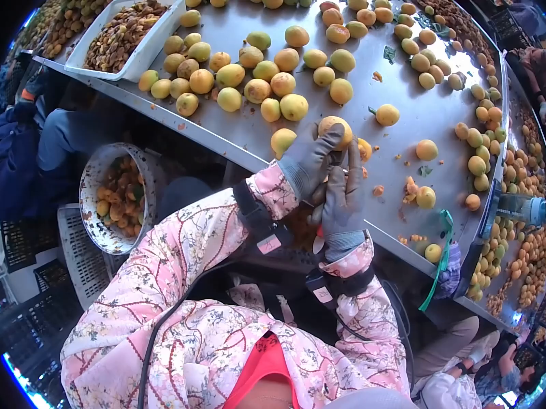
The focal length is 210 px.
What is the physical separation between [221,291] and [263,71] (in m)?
0.435

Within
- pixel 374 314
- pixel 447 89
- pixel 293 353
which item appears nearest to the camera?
pixel 293 353

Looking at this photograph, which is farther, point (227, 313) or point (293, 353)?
point (227, 313)

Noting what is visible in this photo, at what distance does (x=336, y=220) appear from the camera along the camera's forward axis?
0.258 meters

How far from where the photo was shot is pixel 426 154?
0.343 meters

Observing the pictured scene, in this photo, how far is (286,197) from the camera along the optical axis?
0.262m

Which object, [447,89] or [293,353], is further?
[447,89]

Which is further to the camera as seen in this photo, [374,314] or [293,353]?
[374,314]

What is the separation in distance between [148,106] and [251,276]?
2.359ft

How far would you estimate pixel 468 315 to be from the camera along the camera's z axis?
0.400m

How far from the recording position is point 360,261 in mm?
252

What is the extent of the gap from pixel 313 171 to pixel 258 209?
87 millimetres

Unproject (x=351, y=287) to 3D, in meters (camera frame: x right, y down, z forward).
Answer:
(0.110, 0.118, 0.265)

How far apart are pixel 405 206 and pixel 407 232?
0.061m

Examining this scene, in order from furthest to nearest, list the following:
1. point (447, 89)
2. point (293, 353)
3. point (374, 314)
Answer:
point (447, 89) → point (374, 314) → point (293, 353)

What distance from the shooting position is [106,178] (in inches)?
20.71

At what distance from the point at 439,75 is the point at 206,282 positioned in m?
0.687

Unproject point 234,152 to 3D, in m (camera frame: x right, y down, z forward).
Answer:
(-0.063, -0.085, 0.330)

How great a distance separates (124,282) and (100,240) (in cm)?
48.9

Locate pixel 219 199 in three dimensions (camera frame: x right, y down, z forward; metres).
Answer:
(-0.070, -0.007, 0.269)

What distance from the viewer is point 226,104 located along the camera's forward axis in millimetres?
340

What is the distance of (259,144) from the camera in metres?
0.395

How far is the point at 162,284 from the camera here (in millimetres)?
204
